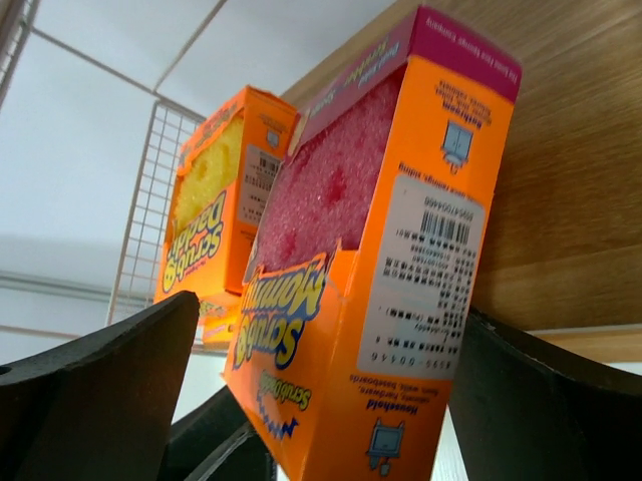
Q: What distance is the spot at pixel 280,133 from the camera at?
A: 233 millimeters
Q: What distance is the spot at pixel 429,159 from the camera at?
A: 97 millimeters
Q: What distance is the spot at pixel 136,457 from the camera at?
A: 99 millimeters
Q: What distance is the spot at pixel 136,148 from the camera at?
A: 527 millimeters
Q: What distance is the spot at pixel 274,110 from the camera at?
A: 236 millimeters
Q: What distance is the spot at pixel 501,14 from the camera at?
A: 162 millimeters
